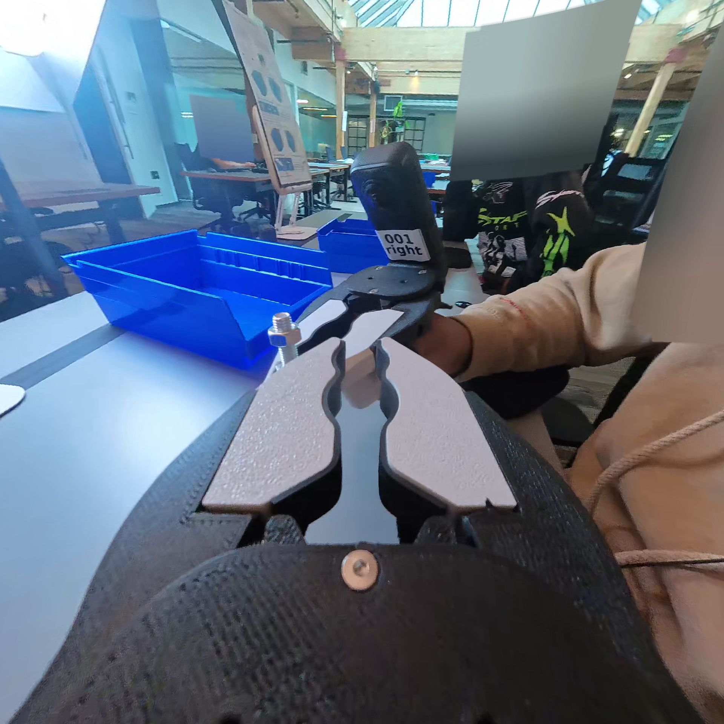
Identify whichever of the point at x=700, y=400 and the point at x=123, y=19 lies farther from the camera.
the point at x=123, y=19
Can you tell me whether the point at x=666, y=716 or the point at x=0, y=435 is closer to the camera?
the point at x=666, y=716
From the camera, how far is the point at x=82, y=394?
13 in
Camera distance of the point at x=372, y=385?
8 in
